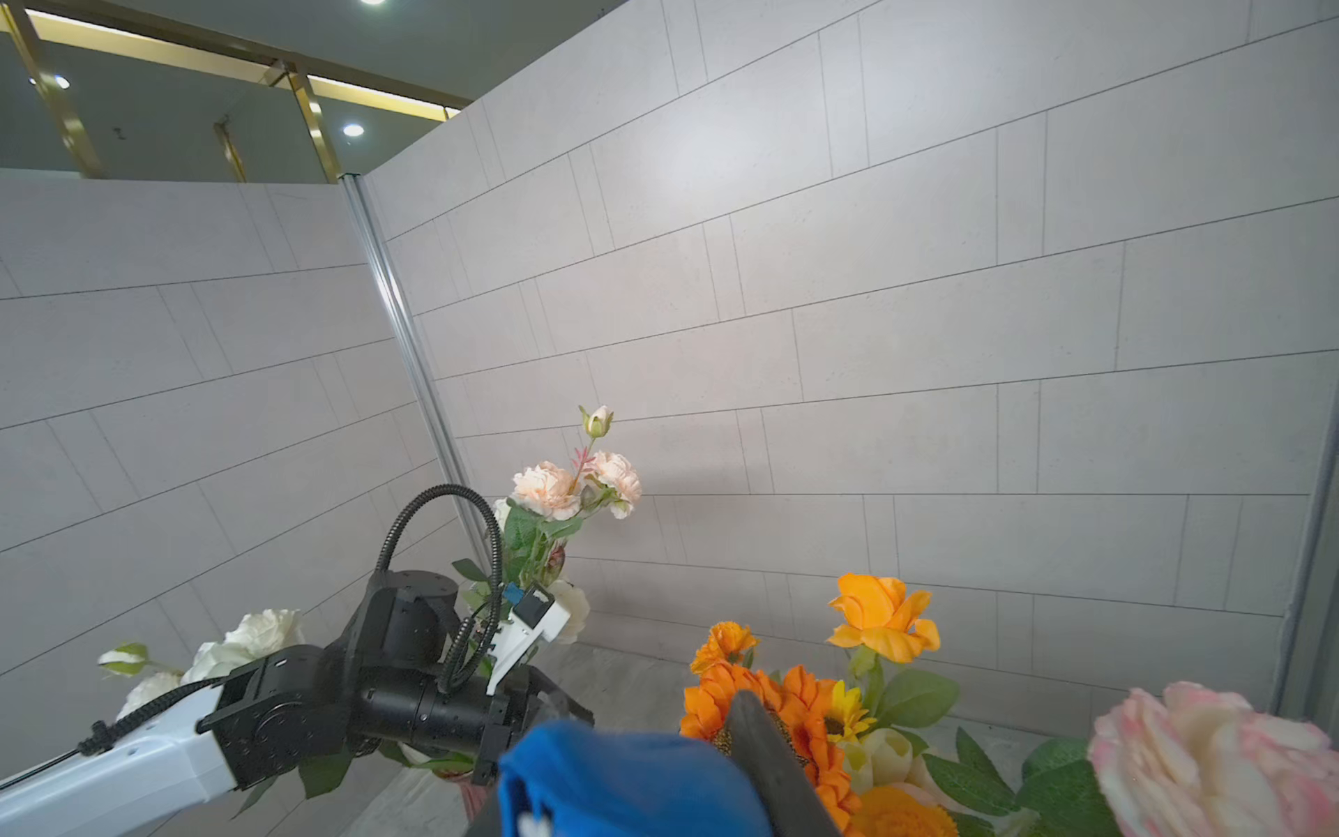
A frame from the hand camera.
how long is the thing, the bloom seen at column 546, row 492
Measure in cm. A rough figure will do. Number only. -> 7
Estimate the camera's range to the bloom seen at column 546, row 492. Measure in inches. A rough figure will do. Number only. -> 19
